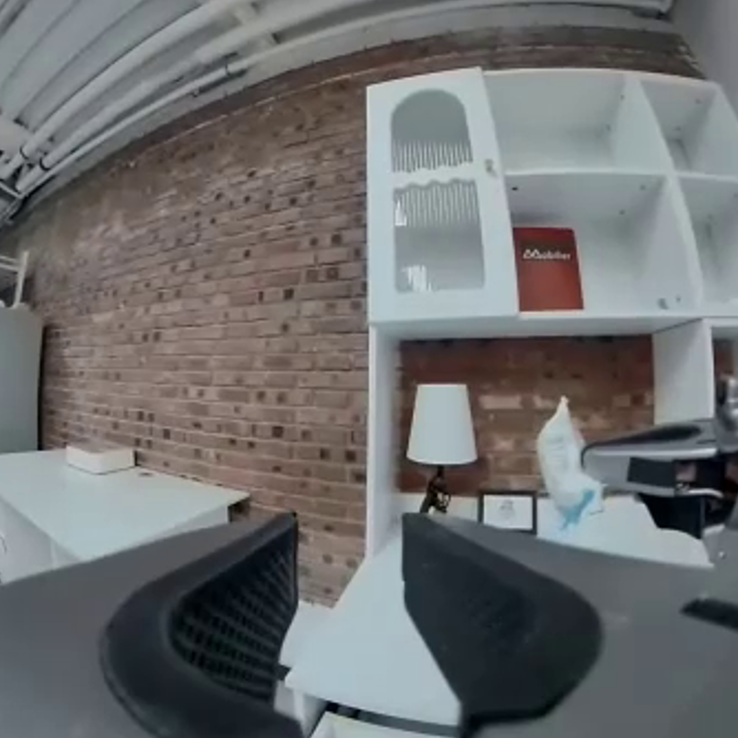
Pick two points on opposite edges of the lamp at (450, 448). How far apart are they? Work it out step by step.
True size ≈ 14.3 cm
Opposite edges: (409, 448), (473, 448)
Size in pixels = 473 − 409 = 64 px
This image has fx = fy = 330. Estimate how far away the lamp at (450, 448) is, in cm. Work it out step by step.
Distance from the camera = focal length × true size / size in pixels = 330 × 14.3 / 64 = 73.7 cm
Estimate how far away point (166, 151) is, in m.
1.495
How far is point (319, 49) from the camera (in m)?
1.188
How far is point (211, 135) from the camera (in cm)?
138.9
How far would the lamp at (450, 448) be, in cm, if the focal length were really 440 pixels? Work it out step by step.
Distance from the camera = focal length × true size / size in pixels = 440 × 14.3 / 64 = 98.3 cm
